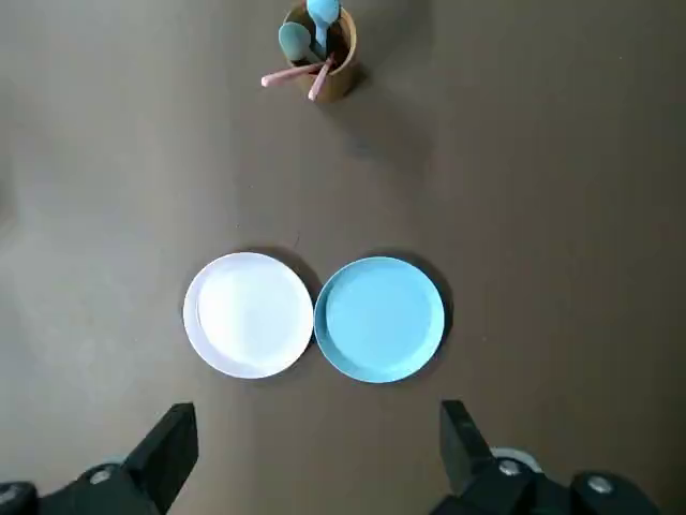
Under 90 centimeters from the camera, the point at [355, 104]?
A: No
B: Yes
B
Please determine how far apart the point at [35, 396] and the point at [155, 247] are.
A: 30 centimeters
B: 5 centimeters
C: 16 centimeters
D: 9 centimeters
A
Which sits further from the lens, the point at [35, 396] or the point at [536, 27]?
A: the point at [35, 396]
B: the point at [536, 27]
A
Along the viewing direction, how far away is the point at [494, 248]?
A: 58 centimeters
B: 28 centimeters
A
Depth of the point at [513, 240] from the viewer?
A: 108 centimeters
B: 58 centimeters
B
How far back from the lens is the point at [166, 297]?
A: 60 centimeters
B: 274 centimeters
C: 128 centimeters
A
Let me know the depth of the point at [155, 247].
A: 17 centimeters
B: 59 centimeters
C: 9 centimeters
D: 32 centimeters
B
